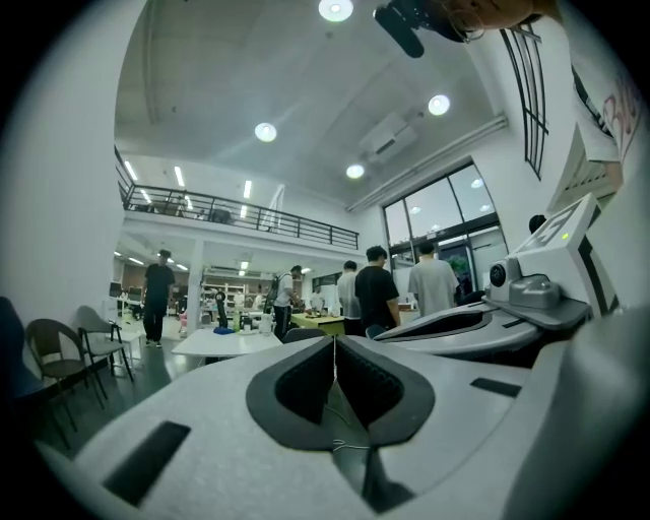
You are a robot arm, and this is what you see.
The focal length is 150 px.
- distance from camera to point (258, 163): 4.39 metres
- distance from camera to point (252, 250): 4.15 metres
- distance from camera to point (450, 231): 3.71 metres
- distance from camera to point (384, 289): 1.54 metres
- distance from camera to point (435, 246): 4.18 metres
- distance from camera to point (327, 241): 5.57 metres
